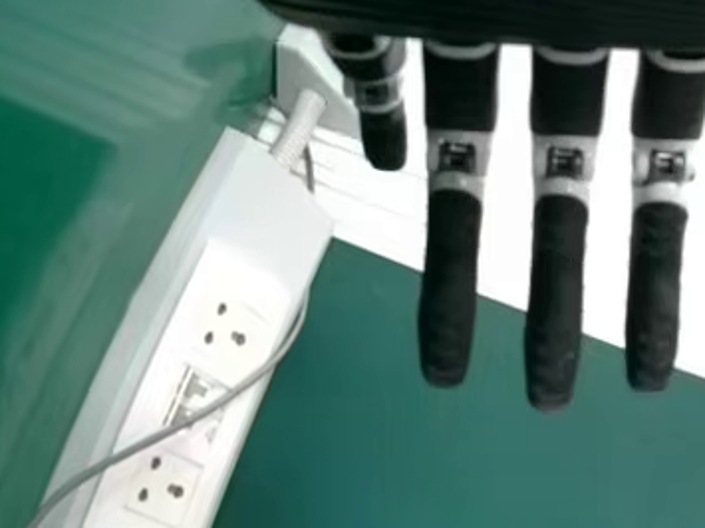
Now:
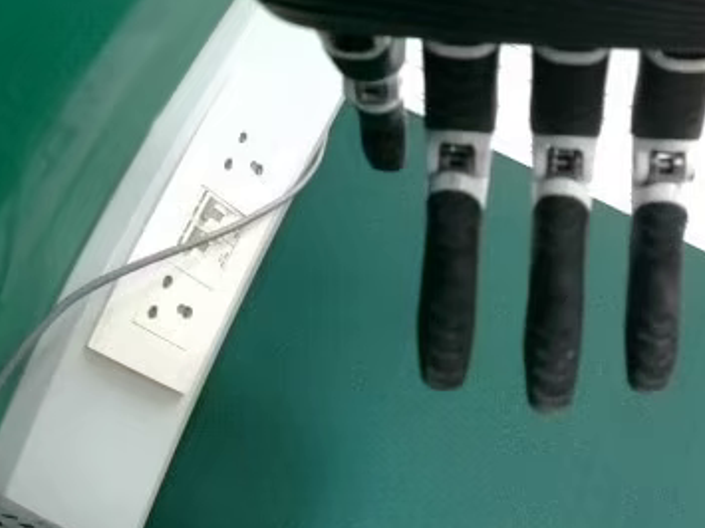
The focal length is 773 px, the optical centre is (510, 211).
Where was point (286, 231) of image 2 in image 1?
[272, 399]
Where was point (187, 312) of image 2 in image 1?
[178, 491]
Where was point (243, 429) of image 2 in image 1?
out of view
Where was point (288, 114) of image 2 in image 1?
[267, 279]
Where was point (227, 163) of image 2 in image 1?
[207, 337]
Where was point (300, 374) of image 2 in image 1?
out of view
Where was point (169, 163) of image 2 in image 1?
[148, 343]
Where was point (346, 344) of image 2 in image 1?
[343, 510]
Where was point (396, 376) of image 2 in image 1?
out of view
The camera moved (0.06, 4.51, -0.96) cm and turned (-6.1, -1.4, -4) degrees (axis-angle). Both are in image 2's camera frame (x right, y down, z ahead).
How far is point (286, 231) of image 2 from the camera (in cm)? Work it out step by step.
Same point in image 1: (272, 399)
Lens distortion: too large to triangulate
Depth ~ 48.3 cm
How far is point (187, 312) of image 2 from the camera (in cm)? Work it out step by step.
Same point in image 1: (178, 491)
Lens distortion: too large to triangulate
Depth ~ 43.5 cm
